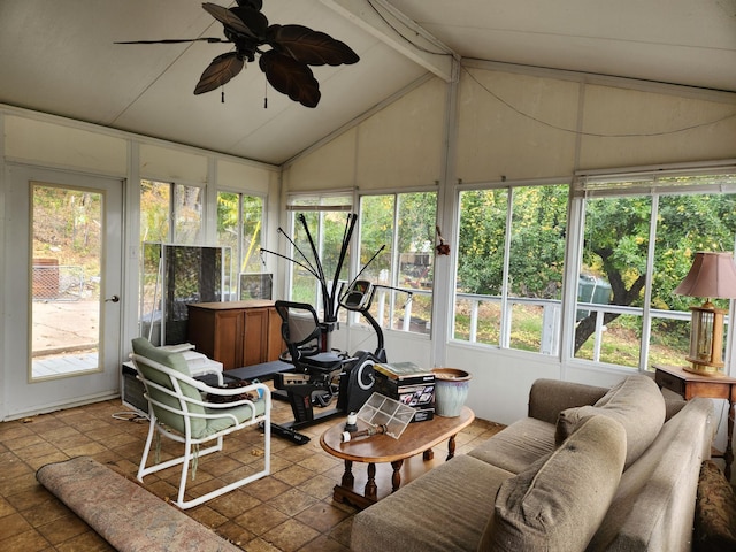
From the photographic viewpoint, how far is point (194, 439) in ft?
9.09

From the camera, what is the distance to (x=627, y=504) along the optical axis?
1.37 m

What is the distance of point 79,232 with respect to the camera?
4379 millimetres

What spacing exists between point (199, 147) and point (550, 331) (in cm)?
427

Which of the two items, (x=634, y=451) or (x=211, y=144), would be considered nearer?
(x=634, y=451)

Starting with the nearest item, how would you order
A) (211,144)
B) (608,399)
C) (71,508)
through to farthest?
1. (71,508)
2. (608,399)
3. (211,144)

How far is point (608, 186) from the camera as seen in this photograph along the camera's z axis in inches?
150

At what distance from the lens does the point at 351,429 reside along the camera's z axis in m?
2.80

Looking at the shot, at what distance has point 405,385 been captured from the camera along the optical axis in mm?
2998

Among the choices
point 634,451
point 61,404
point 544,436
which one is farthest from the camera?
point 61,404

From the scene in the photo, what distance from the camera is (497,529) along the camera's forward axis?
1163mm

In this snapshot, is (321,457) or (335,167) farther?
(335,167)

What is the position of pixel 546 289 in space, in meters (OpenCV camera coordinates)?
(1.64, 0.12, 4.22)

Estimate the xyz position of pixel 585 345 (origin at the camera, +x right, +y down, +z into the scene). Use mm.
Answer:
(1900, 607, 4020)

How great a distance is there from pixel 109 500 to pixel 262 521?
1.45 m

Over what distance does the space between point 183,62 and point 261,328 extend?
299 centimetres

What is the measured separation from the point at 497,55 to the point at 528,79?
36 cm

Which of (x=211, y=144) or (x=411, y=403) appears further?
(x=211, y=144)

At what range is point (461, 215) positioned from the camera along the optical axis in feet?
15.5

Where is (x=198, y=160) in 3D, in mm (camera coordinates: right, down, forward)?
(-1957, -1334, 5320)

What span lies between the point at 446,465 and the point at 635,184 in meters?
2.75

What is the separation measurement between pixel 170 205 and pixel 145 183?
1.16ft

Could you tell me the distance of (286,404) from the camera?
4.81 meters
